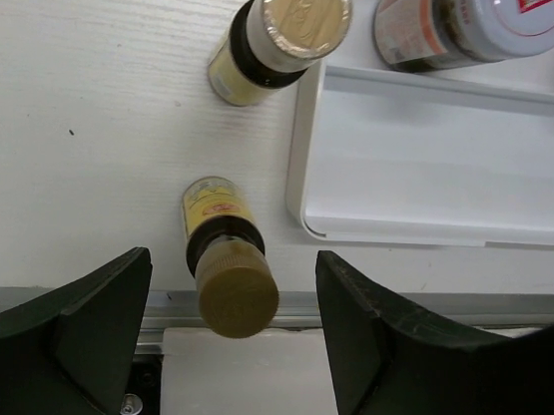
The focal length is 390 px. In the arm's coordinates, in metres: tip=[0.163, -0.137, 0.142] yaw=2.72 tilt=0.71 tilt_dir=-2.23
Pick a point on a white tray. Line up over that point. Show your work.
White tray: pixel (457, 160)
Spot straight below the gripper: (230, 258)
Error right in the picture ≈ 0.191 m
Error up in the picture ≈ 0.026 m
Picture right, in the arm's axes = (cos(yaw), sin(yaw)) = (cos(2.72), sin(2.72)) = (-0.912, 0.409)
Picture up, in the arm's axes = (-sin(yaw), cos(yaw)) = (-0.409, -0.912)
Move = error right * picture right + error up * picture up = 0.191 * (-0.912, 0.409) + 0.026 * (-0.409, -0.912) = (-0.185, 0.054) m
New position = tip + move = (0.163, -0.137) + (-0.185, 0.054) = (-0.022, -0.083) m
Length of the move = sqrt((-0.185)^2 + 0.054^2) = 0.193 m
Lined up before moving (within 0.02 m)? 0.193 >= 0.02, so no
